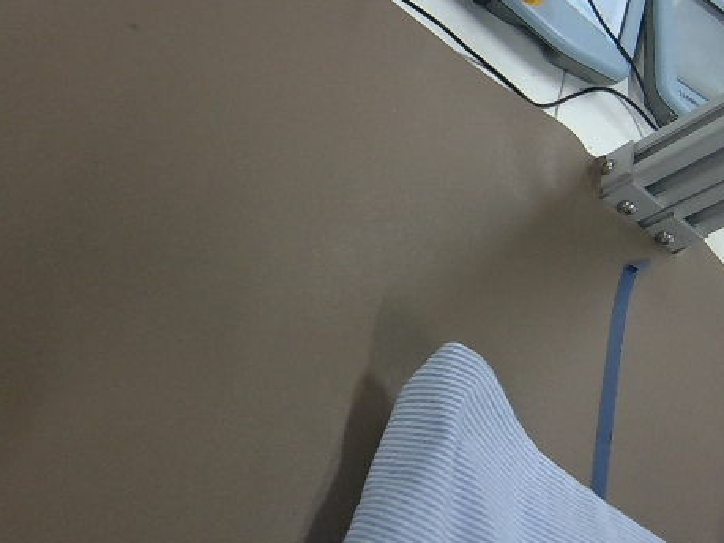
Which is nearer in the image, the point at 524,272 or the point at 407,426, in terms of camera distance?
the point at 407,426

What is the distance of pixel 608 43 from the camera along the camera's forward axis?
0.633m

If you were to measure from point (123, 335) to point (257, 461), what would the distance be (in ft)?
0.209

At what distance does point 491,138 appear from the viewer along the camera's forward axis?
0.389m

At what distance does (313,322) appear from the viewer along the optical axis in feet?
0.955

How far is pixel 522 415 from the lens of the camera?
0.333 metres

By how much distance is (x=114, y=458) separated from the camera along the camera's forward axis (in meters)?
0.235

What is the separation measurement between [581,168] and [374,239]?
0.161 metres

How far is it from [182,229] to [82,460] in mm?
89

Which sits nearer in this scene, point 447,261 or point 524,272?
point 447,261

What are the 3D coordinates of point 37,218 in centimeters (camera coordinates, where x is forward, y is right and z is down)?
(24.7, -11.0, -1.8)

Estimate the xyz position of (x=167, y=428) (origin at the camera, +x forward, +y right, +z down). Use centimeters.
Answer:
(24.7, -6.5, 5.2)

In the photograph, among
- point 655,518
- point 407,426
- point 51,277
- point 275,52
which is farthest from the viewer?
point 655,518

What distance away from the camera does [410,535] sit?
0.252 meters

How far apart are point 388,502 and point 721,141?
0.244 metres

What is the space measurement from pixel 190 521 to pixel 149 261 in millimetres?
90

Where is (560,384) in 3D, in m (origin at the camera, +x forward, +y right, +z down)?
(0.353, 0.095, 0.054)

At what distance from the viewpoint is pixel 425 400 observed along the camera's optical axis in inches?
10.94

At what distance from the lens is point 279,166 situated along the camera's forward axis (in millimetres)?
309

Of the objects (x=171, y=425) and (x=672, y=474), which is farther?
(x=672, y=474)

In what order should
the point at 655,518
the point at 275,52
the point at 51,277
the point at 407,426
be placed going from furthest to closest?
1. the point at 655,518
2. the point at 275,52
3. the point at 407,426
4. the point at 51,277

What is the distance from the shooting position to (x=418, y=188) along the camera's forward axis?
347mm

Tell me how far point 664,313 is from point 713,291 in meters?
0.058
